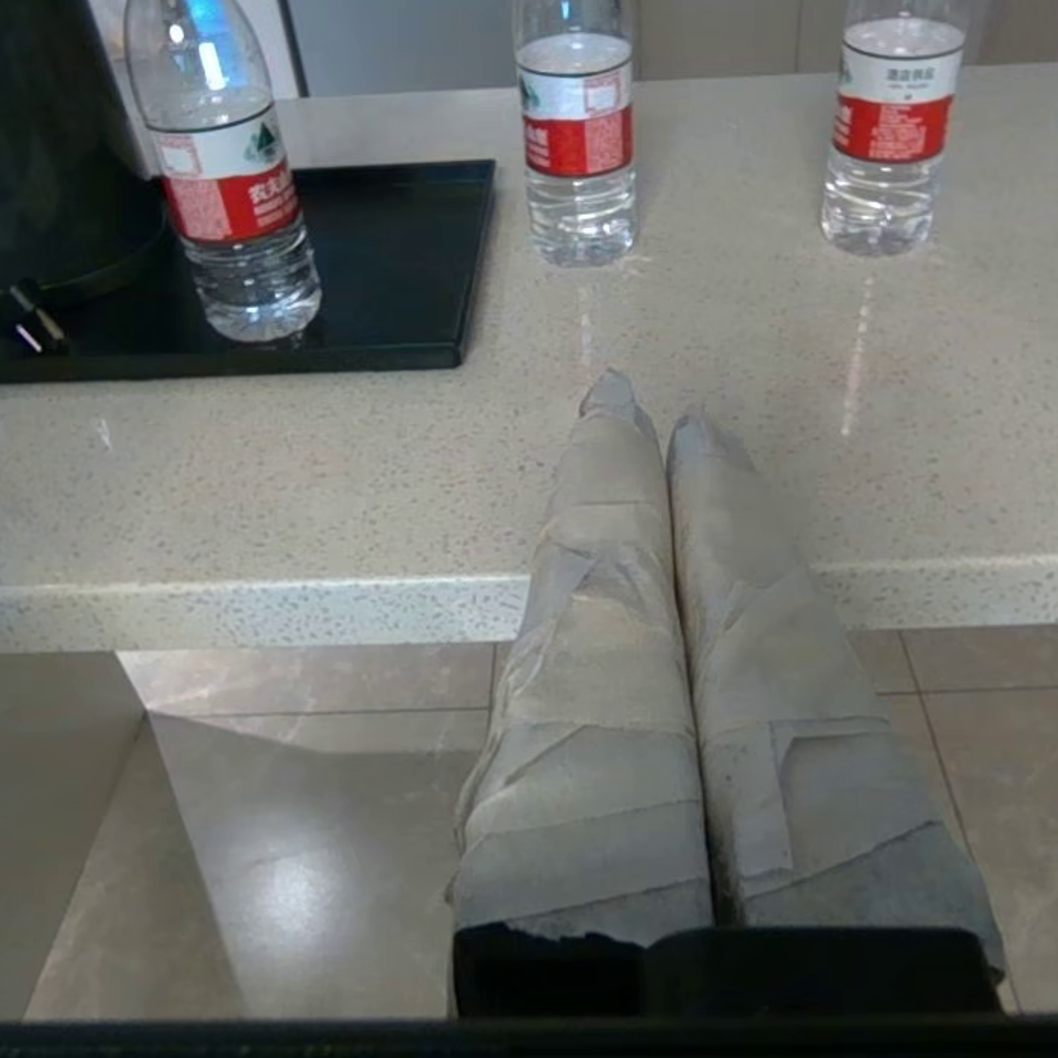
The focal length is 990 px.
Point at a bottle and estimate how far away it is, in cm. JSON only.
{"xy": [201, 86], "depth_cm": 45.5}
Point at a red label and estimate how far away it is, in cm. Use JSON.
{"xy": [888, 132], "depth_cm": 53.5}
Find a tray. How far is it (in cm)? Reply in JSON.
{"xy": [398, 216], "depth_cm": 65.2}
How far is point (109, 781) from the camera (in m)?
1.319
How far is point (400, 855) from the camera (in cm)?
123.7
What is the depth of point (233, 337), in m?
0.538
